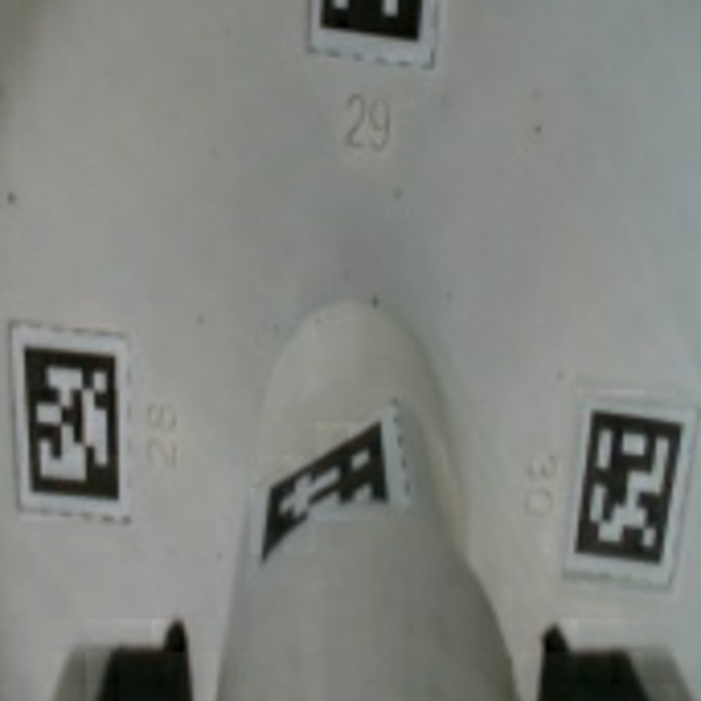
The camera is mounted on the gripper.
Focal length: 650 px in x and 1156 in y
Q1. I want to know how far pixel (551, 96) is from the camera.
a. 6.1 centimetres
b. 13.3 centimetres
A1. b

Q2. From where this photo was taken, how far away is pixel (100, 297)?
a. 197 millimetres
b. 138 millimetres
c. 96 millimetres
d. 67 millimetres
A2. b

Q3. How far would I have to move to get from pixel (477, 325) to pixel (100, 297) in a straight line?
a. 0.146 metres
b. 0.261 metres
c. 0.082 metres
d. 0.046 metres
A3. c

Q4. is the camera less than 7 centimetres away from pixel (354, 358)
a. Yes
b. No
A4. b

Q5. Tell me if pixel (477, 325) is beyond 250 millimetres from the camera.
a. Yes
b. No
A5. b

